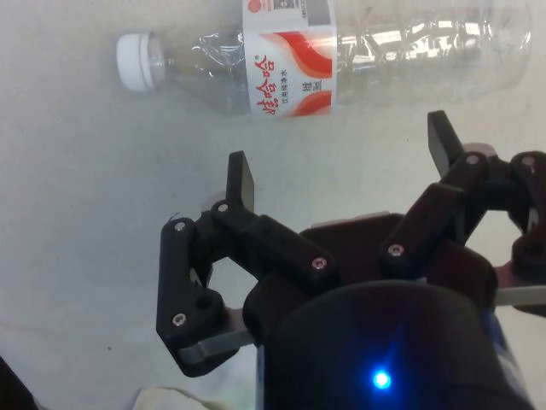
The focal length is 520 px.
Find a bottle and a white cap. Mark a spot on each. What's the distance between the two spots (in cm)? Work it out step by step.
Bottle: at (322, 55), depth ~ 27.2 cm
White cap: at (133, 46), depth ~ 29.0 cm
Offset in the image plane ~ 10.4 cm
Depth offset = 29.0 - 27.2 = 1.8 cm
Straight-line distance = sqrt(offset in the image plane**2 + depth offset**2) = sqrt(10.4**2 + 1.8**2) = 10.6 cm
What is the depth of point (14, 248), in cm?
45.4
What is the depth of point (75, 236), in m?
0.445
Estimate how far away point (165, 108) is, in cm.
36.1
